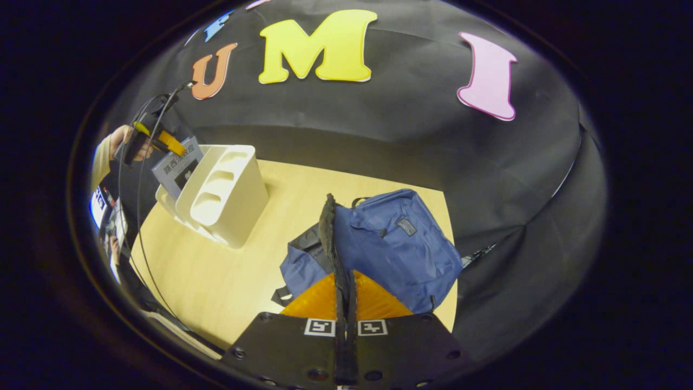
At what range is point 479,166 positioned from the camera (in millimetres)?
393

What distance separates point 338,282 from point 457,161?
484 mm

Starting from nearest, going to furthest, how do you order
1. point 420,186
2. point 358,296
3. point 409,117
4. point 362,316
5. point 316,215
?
point 362,316, point 358,296, point 409,117, point 316,215, point 420,186

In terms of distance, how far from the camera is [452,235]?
1.432ft

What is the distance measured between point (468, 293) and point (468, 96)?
0.836 m

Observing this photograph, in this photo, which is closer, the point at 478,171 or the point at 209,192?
the point at 209,192

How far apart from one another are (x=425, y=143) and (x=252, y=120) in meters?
0.534

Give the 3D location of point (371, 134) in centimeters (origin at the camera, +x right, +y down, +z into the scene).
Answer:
(6.3, -20.1, 43.4)

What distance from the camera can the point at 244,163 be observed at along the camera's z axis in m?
0.336

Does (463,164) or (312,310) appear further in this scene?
(463,164)

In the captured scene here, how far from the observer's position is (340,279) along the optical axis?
0.114 m

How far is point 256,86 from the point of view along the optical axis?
35.0 cm

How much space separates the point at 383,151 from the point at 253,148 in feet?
1.165

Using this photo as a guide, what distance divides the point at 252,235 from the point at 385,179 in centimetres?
45.4

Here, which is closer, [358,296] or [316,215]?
[358,296]

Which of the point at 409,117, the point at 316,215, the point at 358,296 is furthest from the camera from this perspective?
the point at 316,215

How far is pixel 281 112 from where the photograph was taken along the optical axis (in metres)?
0.424

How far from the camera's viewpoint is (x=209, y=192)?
30.2 centimetres

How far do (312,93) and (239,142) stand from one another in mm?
326

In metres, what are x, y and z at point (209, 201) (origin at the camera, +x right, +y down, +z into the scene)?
(-0.328, 0.006, 0.307)

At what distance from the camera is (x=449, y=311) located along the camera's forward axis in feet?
0.944

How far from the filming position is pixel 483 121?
0.284 meters

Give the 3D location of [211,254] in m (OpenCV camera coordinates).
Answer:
(-0.376, 0.171, 0.336)
